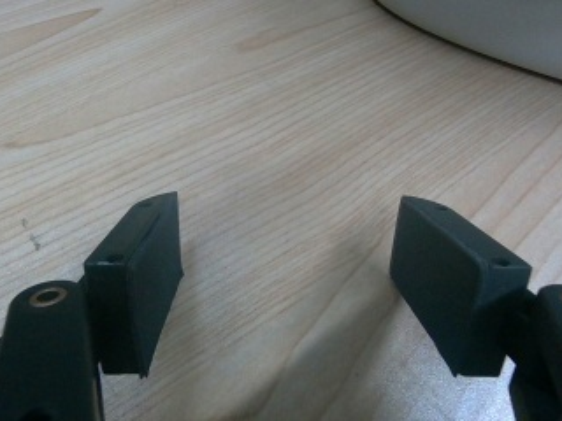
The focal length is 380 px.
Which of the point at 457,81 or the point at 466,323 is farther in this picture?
the point at 457,81

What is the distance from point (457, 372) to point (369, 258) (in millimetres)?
44

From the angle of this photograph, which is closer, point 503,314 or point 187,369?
point 503,314

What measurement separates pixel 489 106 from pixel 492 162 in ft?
0.09

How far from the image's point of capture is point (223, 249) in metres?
0.11

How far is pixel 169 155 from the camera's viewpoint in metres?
0.12

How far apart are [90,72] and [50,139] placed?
0.108ft

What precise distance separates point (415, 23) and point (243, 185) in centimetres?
10.6

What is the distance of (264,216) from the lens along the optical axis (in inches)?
4.64

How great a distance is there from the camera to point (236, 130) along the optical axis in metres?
0.13

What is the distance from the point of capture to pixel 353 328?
0.10 m

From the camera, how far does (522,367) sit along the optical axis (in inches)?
2.64

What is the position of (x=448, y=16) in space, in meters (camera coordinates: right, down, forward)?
(0.065, -0.075, 0.152)

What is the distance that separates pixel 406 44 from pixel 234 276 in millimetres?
123

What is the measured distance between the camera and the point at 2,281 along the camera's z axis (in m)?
0.10

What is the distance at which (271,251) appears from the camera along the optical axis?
0.369 ft

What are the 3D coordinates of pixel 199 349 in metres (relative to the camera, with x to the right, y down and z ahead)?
(-0.021, 0.036, 0.097)

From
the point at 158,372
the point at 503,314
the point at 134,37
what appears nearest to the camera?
the point at 503,314

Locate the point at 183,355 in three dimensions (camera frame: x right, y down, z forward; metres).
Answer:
(-0.025, 0.037, 0.096)

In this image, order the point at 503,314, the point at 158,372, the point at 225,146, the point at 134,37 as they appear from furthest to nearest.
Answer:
the point at 134,37
the point at 225,146
the point at 158,372
the point at 503,314

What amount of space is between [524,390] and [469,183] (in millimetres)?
81

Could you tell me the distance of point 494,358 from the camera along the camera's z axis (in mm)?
73

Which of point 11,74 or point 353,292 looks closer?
point 353,292
